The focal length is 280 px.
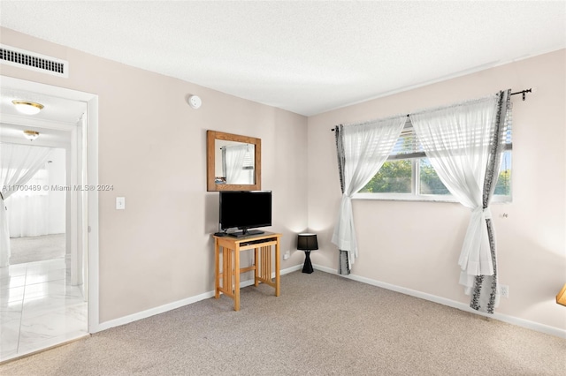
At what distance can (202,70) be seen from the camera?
293 cm

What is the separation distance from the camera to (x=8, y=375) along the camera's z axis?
6.41ft

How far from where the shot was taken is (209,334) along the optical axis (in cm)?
252

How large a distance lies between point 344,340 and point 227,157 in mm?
2431

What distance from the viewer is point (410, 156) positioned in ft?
11.6

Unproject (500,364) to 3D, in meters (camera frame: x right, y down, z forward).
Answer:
(1.63, 1.33, 2.09)

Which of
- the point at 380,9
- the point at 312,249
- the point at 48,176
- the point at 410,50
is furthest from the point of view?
the point at 48,176

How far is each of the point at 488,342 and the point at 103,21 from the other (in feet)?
13.3

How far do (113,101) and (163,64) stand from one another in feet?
1.98

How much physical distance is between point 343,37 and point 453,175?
1901 mm

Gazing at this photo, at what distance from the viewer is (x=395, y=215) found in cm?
362

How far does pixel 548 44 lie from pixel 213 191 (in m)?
3.58

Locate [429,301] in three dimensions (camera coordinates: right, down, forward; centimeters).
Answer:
(171, 133, 326)

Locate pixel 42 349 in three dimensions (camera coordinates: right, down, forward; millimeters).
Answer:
(-1947, 1316, 2264)

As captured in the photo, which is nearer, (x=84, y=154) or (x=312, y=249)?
(x=84, y=154)

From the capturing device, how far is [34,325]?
8.80 ft

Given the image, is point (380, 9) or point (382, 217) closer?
point (380, 9)

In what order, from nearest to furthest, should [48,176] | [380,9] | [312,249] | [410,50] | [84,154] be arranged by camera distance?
[380,9]
[410,50]
[84,154]
[312,249]
[48,176]

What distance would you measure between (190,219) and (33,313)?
6.05 feet

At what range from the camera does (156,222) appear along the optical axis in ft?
9.73

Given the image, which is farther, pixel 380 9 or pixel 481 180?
pixel 481 180

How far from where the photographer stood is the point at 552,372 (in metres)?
2.02

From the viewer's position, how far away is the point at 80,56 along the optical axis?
8.22 ft
